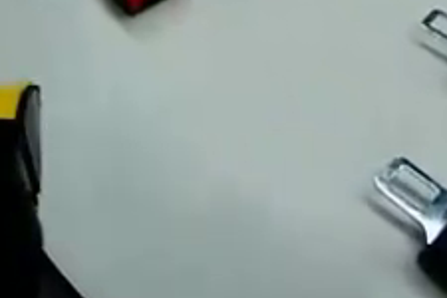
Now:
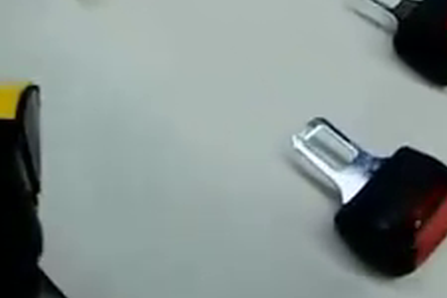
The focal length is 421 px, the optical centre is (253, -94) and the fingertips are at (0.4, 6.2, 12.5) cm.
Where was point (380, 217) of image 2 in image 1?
out of view
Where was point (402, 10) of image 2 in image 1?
out of view
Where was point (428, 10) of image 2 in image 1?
out of view
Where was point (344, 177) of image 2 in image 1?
[427, 216]
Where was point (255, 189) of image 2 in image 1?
[330, 230]
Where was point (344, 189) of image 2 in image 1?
[428, 228]
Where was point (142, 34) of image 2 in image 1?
[204, 72]
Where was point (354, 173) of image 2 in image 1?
[437, 212]
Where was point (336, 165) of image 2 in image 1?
[418, 205]
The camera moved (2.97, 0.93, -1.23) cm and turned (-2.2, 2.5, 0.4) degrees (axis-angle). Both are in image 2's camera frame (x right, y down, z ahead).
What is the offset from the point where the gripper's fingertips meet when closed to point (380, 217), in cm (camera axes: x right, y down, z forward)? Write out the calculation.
In image 1: out of view, so can't triangulate
Depth ≈ 12.4 cm
Right of the camera ≈ 4.9 cm
Down from the camera ≈ 12.0 cm
From the fingertips = (right, down, depth) − fingertips = (4.9, 12.0, 12.4) − (0.4, 6.2, 12.5) = (4.5, 5.8, -0.1) cm
Between the fingers? no
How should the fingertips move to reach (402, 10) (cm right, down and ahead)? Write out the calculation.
In image 1: out of view, so can't triangulate
Depth ≈ 23.5 cm
Right of the camera ≈ 8.9 cm
Down from the camera ≈ 6.3 cm
From the fingertips = (right, down, depth) − fingertips = (8.9, 6.3, 23.5) − (0.4, 6.2, 12.5) = (8.5, 0.1, 11.0) cm
Between the fingers? no
